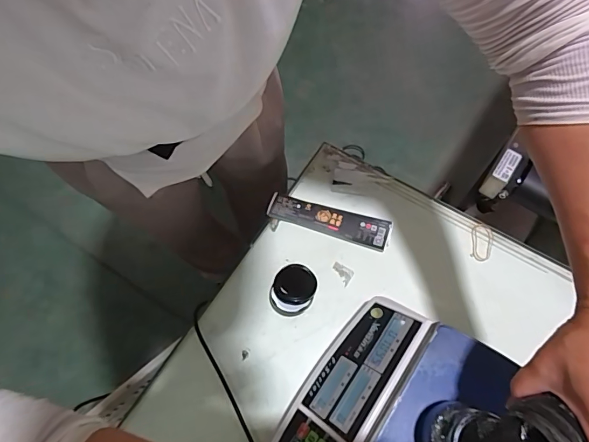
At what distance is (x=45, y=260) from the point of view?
4.193 ft

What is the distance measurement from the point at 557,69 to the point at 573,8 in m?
0.033

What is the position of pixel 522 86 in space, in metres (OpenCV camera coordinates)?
(0.156, -0.092, 0.261)

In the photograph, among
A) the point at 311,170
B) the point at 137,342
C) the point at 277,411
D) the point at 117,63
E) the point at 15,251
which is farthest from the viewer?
the point at 15,251

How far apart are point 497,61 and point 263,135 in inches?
14.59

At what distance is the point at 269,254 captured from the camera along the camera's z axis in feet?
1.966

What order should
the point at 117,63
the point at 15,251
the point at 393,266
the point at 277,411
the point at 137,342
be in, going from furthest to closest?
the point at 15,251 > the point at 137,342 > the point at 393,266 > the point at 277,411 > the point at 117,63

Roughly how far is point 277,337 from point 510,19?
449 millimetres

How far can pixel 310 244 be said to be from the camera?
598mm

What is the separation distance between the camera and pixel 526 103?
10.34 inches

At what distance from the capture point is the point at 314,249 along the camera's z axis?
1.949ft

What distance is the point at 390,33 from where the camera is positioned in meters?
1.564

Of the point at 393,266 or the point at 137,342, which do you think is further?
the point at 137,342

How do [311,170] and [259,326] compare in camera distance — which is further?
[311,170]

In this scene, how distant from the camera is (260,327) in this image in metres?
0.557

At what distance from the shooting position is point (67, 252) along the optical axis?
131.2cm

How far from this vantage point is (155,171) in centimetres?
47.2

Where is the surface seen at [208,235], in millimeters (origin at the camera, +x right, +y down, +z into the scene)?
(-228, 39, 1088)

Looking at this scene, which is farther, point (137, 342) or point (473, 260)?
point (137, 342)

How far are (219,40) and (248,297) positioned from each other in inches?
15.39

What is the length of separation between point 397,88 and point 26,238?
4.391 feet

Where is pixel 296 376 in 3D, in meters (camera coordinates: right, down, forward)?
(0.003, 0.205, 0.526)

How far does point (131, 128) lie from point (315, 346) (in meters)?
0.374
